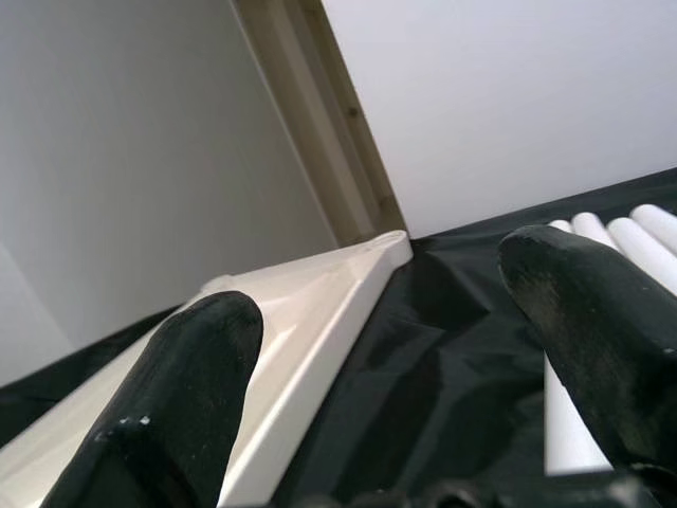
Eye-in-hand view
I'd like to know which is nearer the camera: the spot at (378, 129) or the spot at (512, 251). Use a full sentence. Comparing how far the spot at (378, 129) and the spot at (512, 251) are from the camera, the nearer is the spot at (512, 251).
